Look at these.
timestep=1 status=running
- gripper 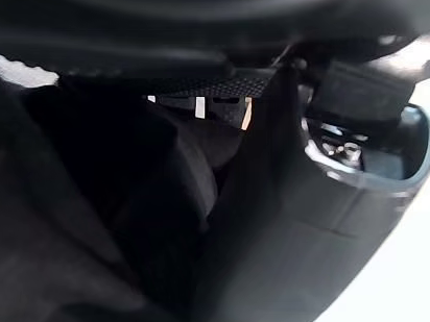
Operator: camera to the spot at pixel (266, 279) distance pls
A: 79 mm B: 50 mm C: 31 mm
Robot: A: 79 mm
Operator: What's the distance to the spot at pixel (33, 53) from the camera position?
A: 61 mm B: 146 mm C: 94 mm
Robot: A: 61 mm
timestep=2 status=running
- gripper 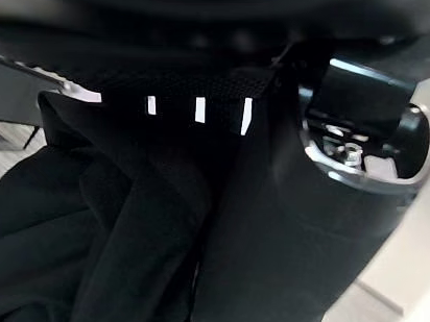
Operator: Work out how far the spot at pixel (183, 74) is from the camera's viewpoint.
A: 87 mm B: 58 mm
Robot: A: 87 mm
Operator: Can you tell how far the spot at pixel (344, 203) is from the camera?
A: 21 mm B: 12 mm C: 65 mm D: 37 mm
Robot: C: 65 mm
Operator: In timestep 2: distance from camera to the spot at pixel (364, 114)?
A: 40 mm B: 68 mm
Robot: B: 68 mm
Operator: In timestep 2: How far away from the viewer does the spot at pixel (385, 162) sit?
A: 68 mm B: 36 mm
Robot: A: 68 mm
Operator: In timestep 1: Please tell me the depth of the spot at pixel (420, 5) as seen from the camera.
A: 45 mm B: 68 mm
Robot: A: 45 mm
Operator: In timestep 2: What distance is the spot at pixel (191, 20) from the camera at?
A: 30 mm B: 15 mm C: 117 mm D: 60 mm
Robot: D: 60 mm
